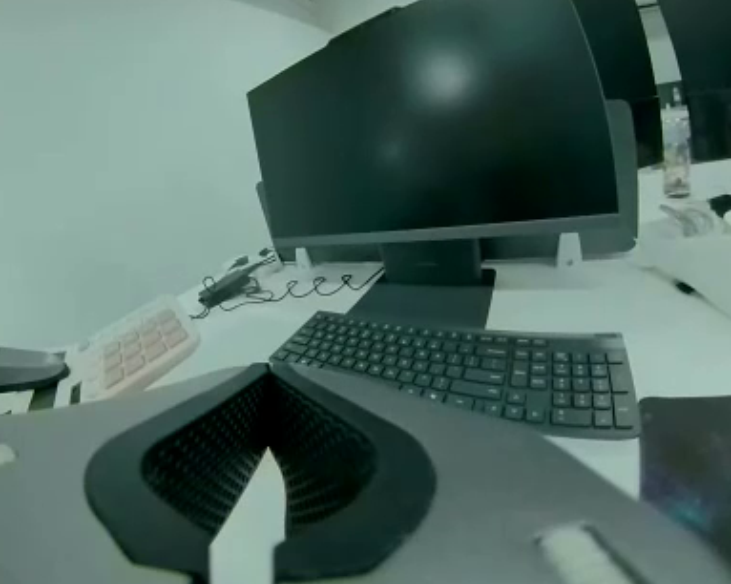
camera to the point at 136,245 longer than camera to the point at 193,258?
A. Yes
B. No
B. No
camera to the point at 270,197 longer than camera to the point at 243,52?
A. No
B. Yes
A. No
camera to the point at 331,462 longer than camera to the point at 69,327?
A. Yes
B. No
B. No
